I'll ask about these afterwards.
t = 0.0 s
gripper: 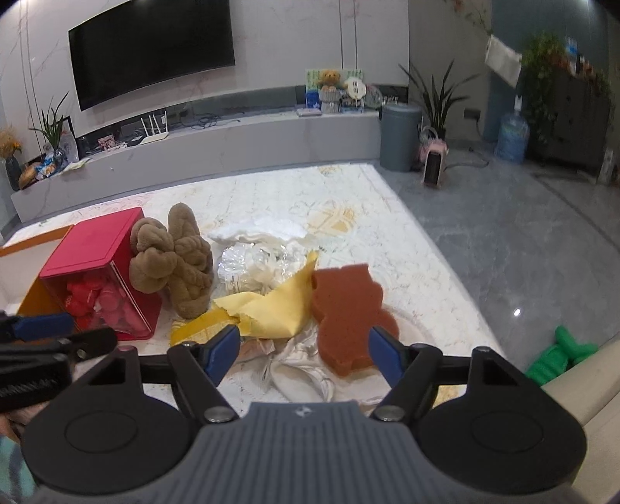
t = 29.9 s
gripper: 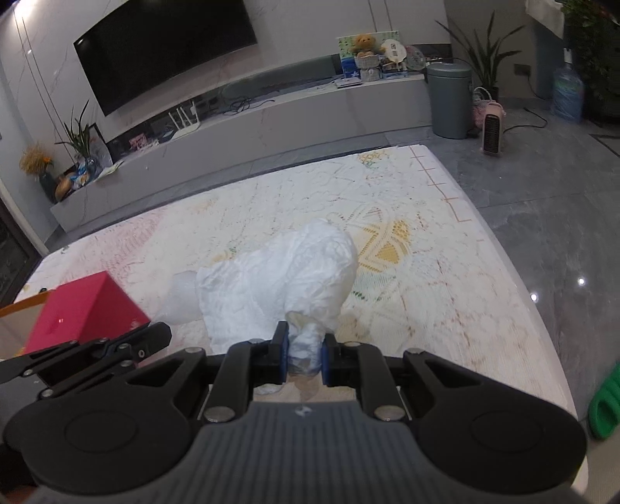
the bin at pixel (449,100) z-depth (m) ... 1.15
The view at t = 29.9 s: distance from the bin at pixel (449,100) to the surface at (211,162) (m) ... 1.39
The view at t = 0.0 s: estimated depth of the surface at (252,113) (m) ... 1.73
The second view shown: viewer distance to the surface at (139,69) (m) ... 1.29
